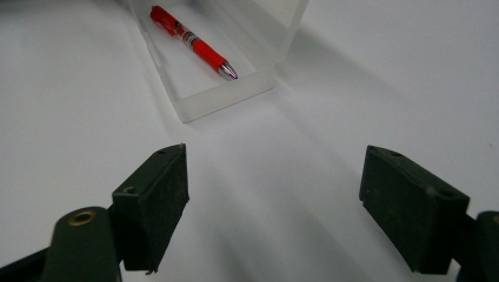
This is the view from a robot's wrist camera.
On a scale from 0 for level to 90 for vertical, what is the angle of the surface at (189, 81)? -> 0 deg
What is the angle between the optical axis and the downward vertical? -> 37 deg
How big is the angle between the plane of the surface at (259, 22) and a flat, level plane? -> 69 deg
